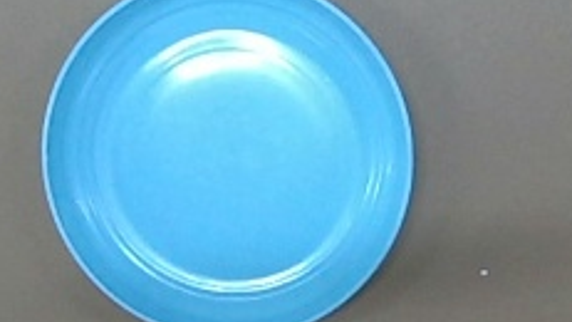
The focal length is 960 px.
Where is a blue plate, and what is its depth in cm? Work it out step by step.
Pixel: (229, 157)
Opposite edges: (43, 156), (414, 156)
Size in pixels = 414 - 43 = 371 px
Real size ~ 19.8 cm
Depth = focal length * real size / size in pixels = 960 * 19.8 / 371 = 51.2 cm
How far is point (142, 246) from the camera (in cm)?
53.3
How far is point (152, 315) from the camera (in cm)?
52.3
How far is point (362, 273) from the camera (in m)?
0.512
